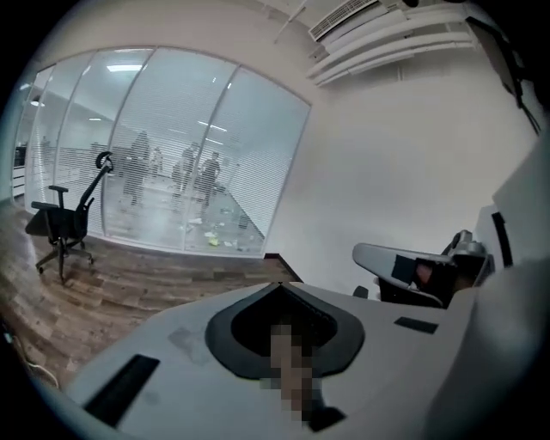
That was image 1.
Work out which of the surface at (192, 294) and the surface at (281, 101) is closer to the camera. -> the surface at (192, 294)
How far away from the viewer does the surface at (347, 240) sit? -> 111.6 centimeters
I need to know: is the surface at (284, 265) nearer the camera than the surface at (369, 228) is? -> no
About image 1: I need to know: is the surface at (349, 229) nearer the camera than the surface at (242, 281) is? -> yes
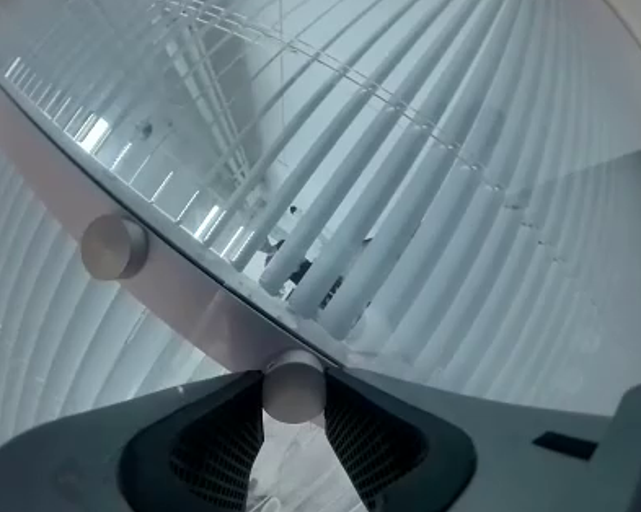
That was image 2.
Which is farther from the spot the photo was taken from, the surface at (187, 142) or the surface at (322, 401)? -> the surface at (187, 142)
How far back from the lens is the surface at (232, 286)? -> 11.2 centimeters
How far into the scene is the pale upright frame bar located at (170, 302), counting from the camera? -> 10.5 centimeters
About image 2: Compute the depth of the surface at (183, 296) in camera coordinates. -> 10.7 centimeters
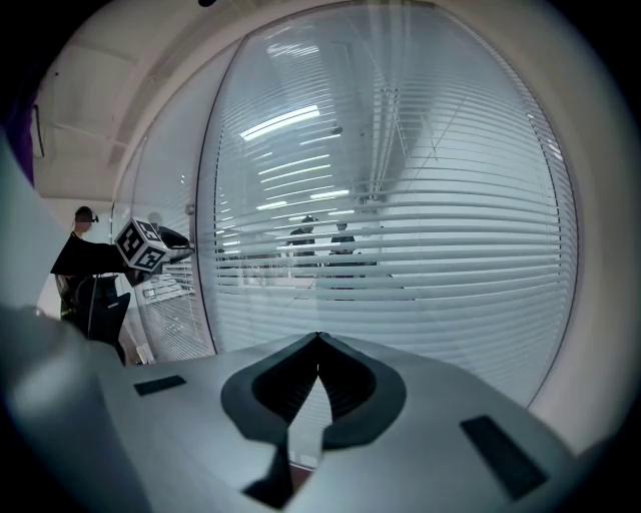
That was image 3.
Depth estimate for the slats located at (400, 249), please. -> 22.6 centimeters
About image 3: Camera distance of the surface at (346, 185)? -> 24.3 centimeters
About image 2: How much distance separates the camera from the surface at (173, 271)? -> 10.7 centimeters
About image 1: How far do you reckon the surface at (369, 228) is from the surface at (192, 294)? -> 160.6 centimeters
